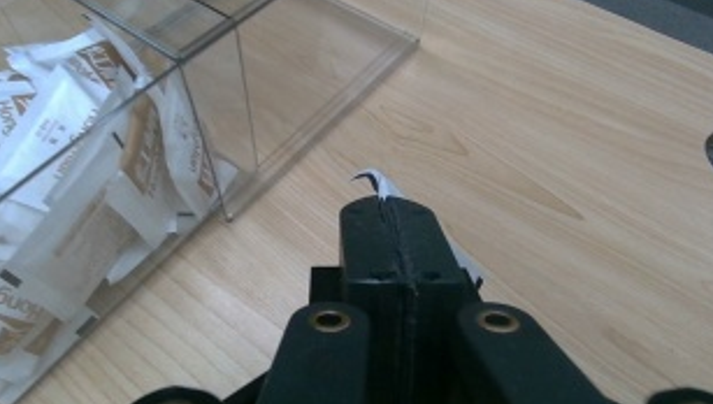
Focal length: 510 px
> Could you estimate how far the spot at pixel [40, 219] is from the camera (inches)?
approx. 7.2 inches
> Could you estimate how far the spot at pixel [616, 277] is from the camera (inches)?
approx. 10.1 inches
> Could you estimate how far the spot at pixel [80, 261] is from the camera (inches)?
approx. 7.8 inches
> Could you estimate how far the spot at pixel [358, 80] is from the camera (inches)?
approx. 12.6 inches
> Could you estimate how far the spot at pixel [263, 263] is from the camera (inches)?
approx. 9.9 inches
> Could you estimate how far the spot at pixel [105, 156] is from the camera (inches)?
approx. 7.8 inches
